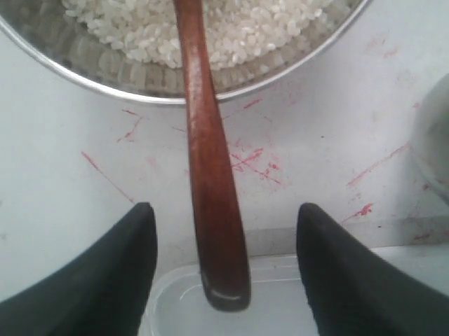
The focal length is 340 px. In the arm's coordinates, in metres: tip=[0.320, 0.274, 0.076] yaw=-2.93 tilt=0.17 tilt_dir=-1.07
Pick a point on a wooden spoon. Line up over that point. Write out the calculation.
Wooden spoon: pixel (220, 236)
Going straight down, the gripper lands at: (222, 244)
Error right in the picture ~ 0.000 m
Error up in the picture ~ 0.011 m
Picture right, in the arm's axes = (cos(yaw), sin(yaw)) = (cos(-2.93), sin(-2.93)) = (-0.978, -0.210)
Picture up, in the arm's axes = (-sin(yaw), cos(yaw)) = (0.210, -0.978)
Move = error right * picture right + error up * picture up = 0.000 * (-0.978, -0.210) + 0.011 * (0.210, -0.978) = (0.002, -0.011) m
Goal = tip + move = (0.320, 0.274) + (0.002, -0.011) = (0.322, 0.263) m
Length of the move = sqrt(0.002**2 + (-0.011)**2) = 0.011 m
Already lined up (within 0.02 m)? 0.011 < 0.02, so yes
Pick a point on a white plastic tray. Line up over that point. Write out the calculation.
White plastic tray: pixel (178, 311)
Going straight down, the gripper lands at: (222, 244)
Error right in the picture ~ -0.025 m
Error up in the picture ~ -0.074 m
Picture right, in the arm's axes = (cos(yaw), sin(yaw)) = (cos(-2.93), sin(-2.93)) = (-0.978, -0.210)
Picture up, in the arm's axes = (-sin(yaw), cos(yaw)) = (0.210, -0.978)
Move = error right * picture right + error up * picture up = -0.025 * (-0.978, -0.210) + (-0.074) * (0.210, -0.978) = (0.009, 0.078) m
Goal = tip + move = (0.320, 0.274) + (0.009, 0.078) = (0.329, 0.352) m
Length of the move = sqrt(0.009**2 + 0.078**2) = 0.079 m
Already lined up (within 0.02 m)? 0.079 >= 0.02, so no
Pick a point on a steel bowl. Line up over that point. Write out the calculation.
Steel bowl: pixel (59, 42)
Going straight down, the gripper lands at: (222, 244)
Error right in the picture ~ -0.054 m
Error up in the picture ~ 0.067 m
Picture right, in the arm's axes = (cos(yaw), sin(yaw)) = (cos(-2.93), sin(-2.93)) = (-0.978, -0.210)
Picture up, in the arm's axes = (-sin(yaw), cos(yaw)) = (0.210, -0.978)
Move = error right * picture right + error up * picture up = -0.054 * (-0.978, -0.210) + 0.067 * (0.210, -0.978) = (0.067, -0.054) m
Goal = tip + move = (0.320, 0.274) + (0.067, -0.054) = (0.387, 0.220) m
Length of the move = sqrt(0.067**2 + (-0.054)**2) = 0.086 m
Already lined up (within 0.02 m)? 0.086 >= 0.02, so no
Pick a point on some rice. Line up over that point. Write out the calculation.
Rice: pixel (151, 43)
Going straight down, the gripper lands at: (222, 244)
Error right in the picture ~ -0.028 m
Error up in the picture ~ 0.068 m
Picture right, in the arm's axes = (cos(yaw), sin(yaw)) = (cos(-2.93), sin(-2.93)) = (-0.978, -0.210)
Picture up, in the arm's axes = (-sin(yaw), cos(yaw)) = (0.210, -0.978)
Move = error right * picture right + error up * picture up = -0.028 * (-0.978, -0.210) + 0.068 * (0.210, -0.978) = (0.042, -0.061) m
Goal = tip + move = (0.320, 0.274) + (0.042, -0.061) = (0.362, 0.213) m
Length of the move = sqrt(0.042**2 + (-0.061)**2) = 0.074 m
Already lined up (within 0.02 m)? 0.074 >= 0.02, so no
